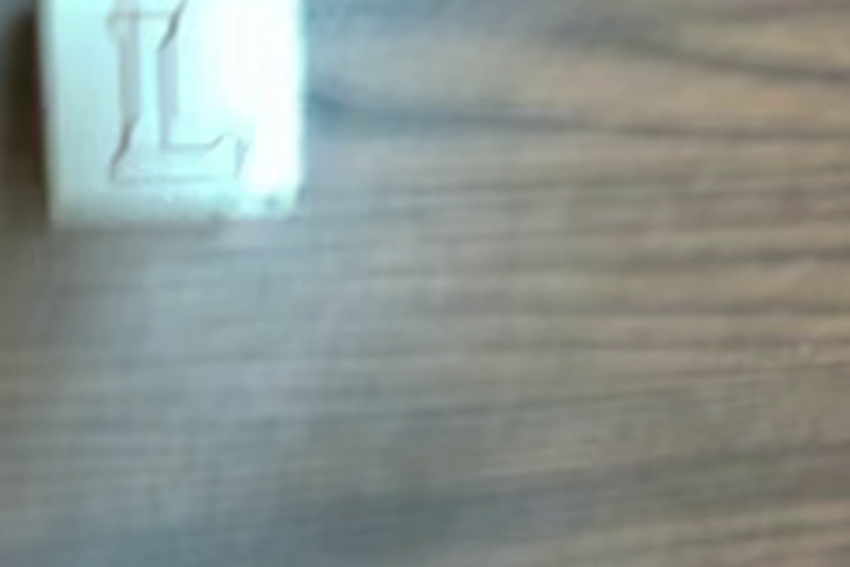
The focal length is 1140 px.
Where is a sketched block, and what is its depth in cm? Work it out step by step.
Position in the image: (169, 26)
Edges: (43, 85), (302, 85)
Size in pixels = 302 − 43 = 259 px
True size ≈ 3.1 cm
Distance from the camera = focal length × true size ÷ size in pixels = 1140 × 3.1 ÷ 259 = 13.6 cm
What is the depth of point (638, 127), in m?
0.187
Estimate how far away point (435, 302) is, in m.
0.180
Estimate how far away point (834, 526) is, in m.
0.206
